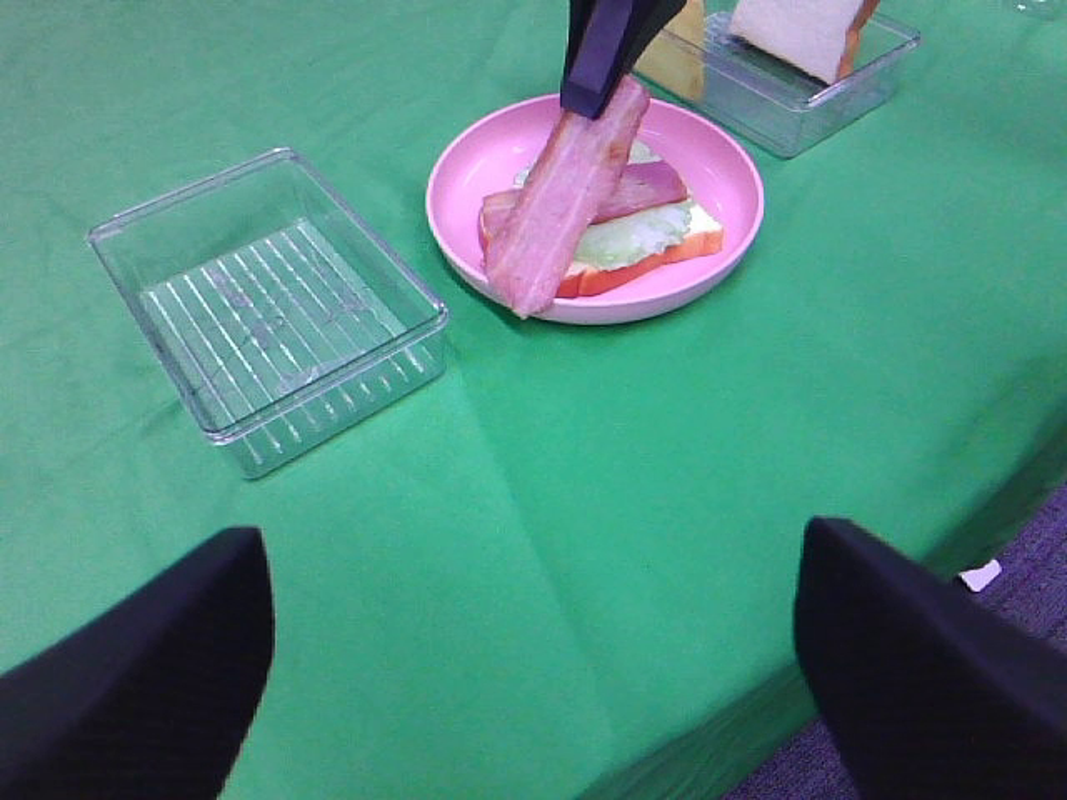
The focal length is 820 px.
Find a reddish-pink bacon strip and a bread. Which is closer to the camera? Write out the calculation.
Reddish-pink bacon strip: at (579, 165), depth ≈ 42.6 cm
Bread: at (812, 34), depth ≈ 62.4 cm
Comparison: 42.6 < 62.4
Answer: reddish-pink bacon strip
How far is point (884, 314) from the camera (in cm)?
48.3
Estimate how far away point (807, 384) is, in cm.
45.2
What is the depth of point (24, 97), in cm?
67.0
